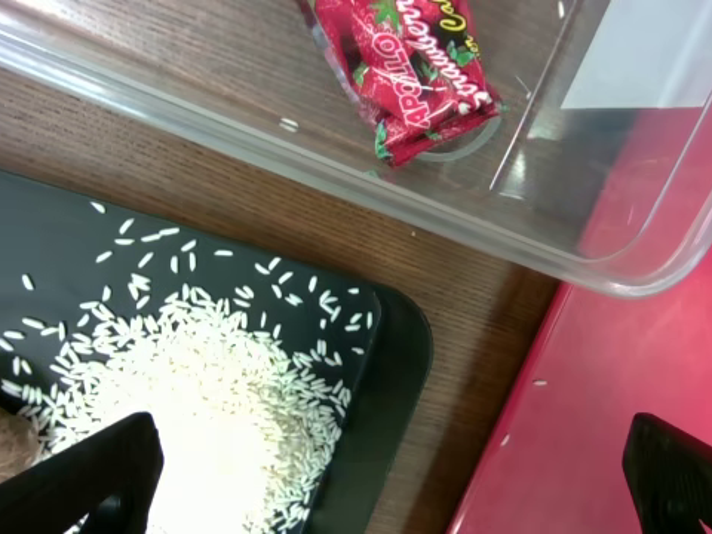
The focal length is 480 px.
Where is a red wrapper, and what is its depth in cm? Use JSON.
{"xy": [401, 46], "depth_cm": 14.9}
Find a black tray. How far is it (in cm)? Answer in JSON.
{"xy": [28, 229], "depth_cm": 16.4}
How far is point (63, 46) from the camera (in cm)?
15.5
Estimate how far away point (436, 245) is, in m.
0.202
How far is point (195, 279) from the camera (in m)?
0.180
